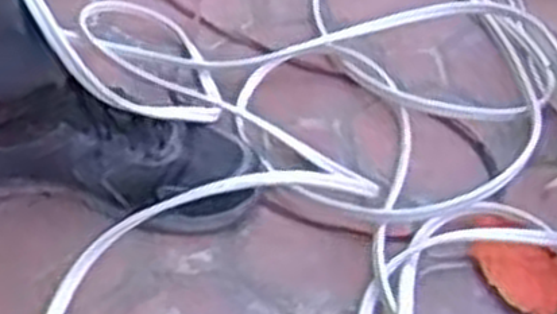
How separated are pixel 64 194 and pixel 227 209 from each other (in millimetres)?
136

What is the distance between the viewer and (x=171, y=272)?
889 millimetres

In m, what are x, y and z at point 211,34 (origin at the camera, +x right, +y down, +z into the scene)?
(-0.069, -0.126, 1.124)

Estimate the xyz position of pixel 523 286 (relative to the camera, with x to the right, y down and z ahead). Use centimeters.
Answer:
(19.9, 10.5, 86.5)

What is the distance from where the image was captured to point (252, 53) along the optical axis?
110.2 centimetres

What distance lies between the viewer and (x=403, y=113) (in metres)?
1.035

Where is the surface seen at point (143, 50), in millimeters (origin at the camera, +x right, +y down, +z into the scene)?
(-132, -105, 1077)

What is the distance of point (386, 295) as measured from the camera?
846mm

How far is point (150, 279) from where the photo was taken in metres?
0.887

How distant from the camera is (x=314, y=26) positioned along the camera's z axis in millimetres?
1143

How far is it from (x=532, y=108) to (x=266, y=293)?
0.340 meters

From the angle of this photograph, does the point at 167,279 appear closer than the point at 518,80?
Yes

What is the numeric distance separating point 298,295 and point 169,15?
39.4 centimetres

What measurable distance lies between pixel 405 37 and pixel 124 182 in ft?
1.267

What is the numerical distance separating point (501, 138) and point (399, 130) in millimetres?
96

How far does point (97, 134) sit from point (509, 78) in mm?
444

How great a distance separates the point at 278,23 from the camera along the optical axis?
1151 mm

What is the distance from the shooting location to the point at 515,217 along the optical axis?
3.003ft

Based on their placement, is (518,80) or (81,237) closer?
(81,237)

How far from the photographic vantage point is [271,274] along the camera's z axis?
89.1cm

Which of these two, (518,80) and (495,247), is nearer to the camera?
(495,247)
